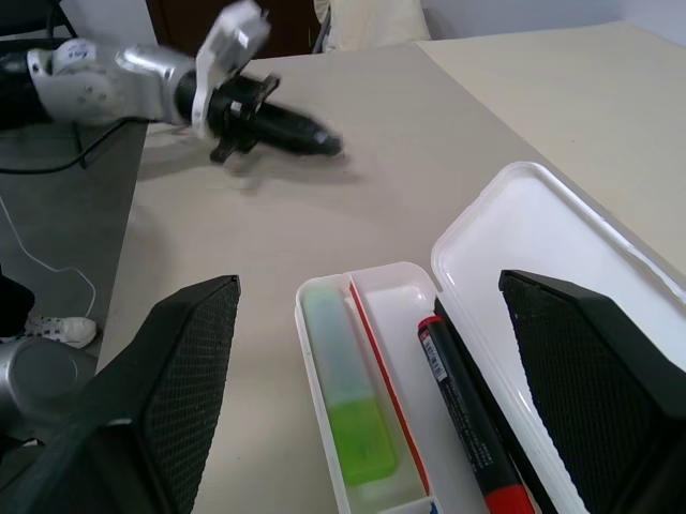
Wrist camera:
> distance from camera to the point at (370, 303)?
11.0 inches
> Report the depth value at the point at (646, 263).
7.0 inches
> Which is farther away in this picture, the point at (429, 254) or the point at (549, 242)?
The point at (429, 254)
